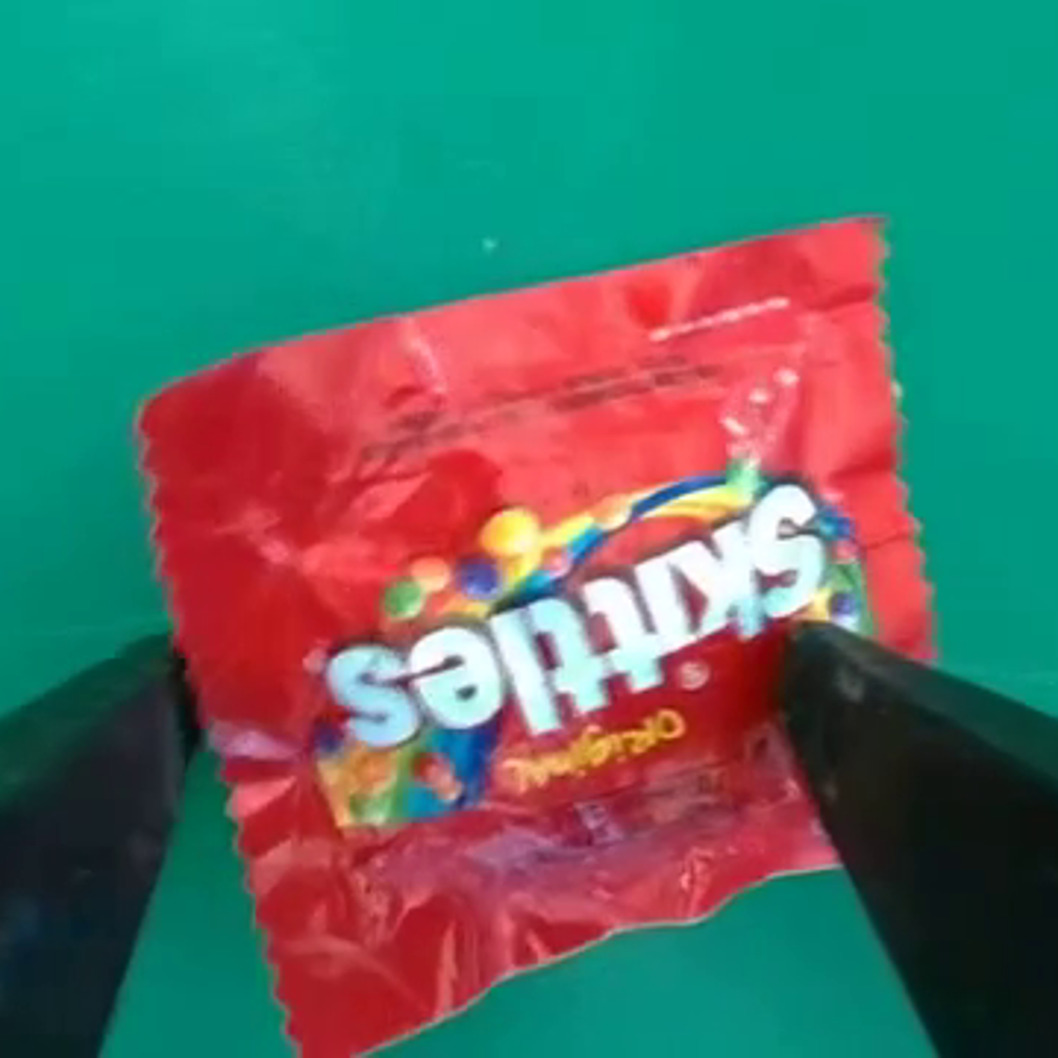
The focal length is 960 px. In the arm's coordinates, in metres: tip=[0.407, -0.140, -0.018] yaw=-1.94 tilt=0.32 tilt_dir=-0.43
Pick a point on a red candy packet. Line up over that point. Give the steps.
Red candy packet: pixel (518, 501)
Where the gripper would land: (485, 684)
Gap right in the image ≈ 0.002 m
Gap up in the image ≈ 0.021 m
Image right, in the arm's axes = (cos(yaw), sin(yaw)) = (cos(-1.94), sin(-1.94)) = (-0.361, -0.933)
Image up, in the arm's axes = (-sin(yaw), cos(yaw)) = (0.933, -0.361)
Move = gap right × image right + gap up × image up = 0.002 × (-0.361, -0.933) + 0.021 × (0.933, -0.361) = (0.019, -0.009) m
New position = tip + move = (0.407, -0.140) + (0.019, -0.009) = (0.426, -0.149) m
Length of the move = √(0.019² + (-0.009)²) = 0.021 m
Lined up already (within 0.02 m)? 0.021 ≥ 0.02, so no
